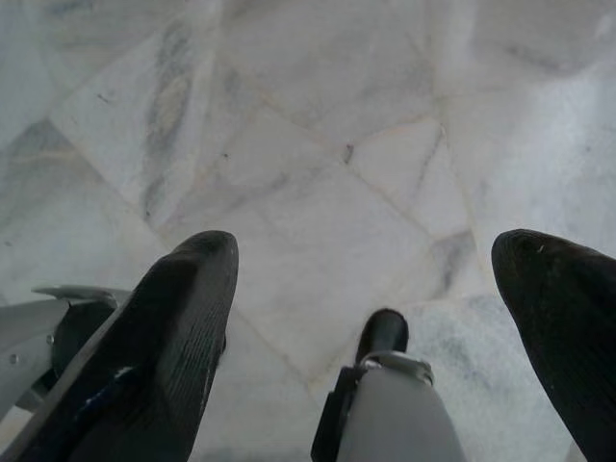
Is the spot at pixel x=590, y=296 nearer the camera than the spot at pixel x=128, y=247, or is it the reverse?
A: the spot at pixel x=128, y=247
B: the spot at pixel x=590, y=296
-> B
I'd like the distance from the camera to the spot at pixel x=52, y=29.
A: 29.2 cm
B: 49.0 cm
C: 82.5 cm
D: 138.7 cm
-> C
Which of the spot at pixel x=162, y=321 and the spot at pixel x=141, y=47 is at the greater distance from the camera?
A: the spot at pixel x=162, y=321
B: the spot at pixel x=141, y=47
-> B
